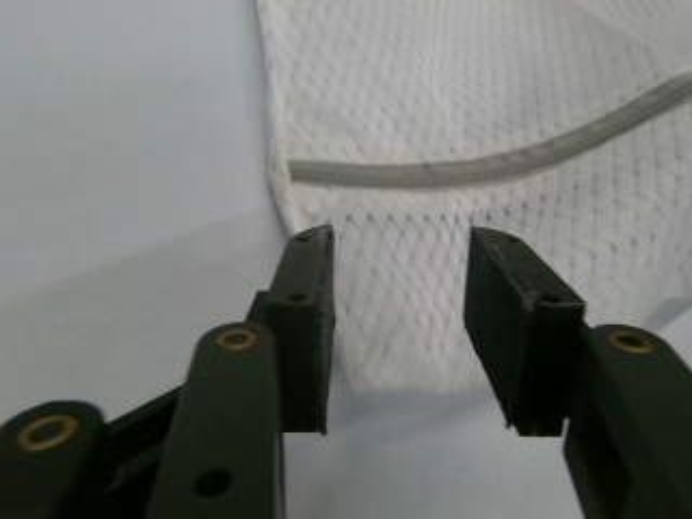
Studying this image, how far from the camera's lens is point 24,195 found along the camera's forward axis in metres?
0.131

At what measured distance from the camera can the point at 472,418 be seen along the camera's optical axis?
147 mm

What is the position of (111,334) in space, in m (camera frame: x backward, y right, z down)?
(-0.124, -0.062, 0.020)

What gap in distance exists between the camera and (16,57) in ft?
0.482

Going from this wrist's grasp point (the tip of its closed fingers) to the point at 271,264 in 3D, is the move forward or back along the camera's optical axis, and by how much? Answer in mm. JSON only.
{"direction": "forward", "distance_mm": 33}

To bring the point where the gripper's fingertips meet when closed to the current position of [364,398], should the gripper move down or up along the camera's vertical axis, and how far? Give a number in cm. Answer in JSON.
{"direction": "down", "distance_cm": 3.5}

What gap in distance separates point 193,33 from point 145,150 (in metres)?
0.054

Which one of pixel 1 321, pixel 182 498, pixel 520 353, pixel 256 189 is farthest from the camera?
pixel 256 189

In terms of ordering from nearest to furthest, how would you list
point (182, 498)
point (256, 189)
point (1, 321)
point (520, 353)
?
point (182, 498), point (520, 353), point (1, 321), point (256, 189)

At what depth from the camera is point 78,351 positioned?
0.396 feet

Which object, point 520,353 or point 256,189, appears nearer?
point 520,353

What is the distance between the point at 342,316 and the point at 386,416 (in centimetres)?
3.5

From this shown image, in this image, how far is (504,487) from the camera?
0.140 m

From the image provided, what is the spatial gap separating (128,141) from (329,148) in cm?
6.3

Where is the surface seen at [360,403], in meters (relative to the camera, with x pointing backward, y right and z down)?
(-0.138, 0.004, 0.043)

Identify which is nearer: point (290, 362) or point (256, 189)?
point (290, 362)

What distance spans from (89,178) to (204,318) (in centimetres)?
5.4

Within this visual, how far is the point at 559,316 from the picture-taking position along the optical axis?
0.239ft

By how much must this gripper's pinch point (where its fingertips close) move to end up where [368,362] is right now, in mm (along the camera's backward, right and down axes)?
(-18, -6, 22)

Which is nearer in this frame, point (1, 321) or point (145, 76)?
point (1, 321)

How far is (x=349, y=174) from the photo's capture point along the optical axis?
5.95 inches

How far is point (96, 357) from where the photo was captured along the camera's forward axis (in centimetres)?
12.1

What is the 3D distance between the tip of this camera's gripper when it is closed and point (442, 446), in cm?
5.9

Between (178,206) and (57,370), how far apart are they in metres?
0.055

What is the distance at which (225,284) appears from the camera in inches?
5.47

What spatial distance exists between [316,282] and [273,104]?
104mm

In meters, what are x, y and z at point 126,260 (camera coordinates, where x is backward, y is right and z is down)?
(-0.133, -0.062, 0.000)
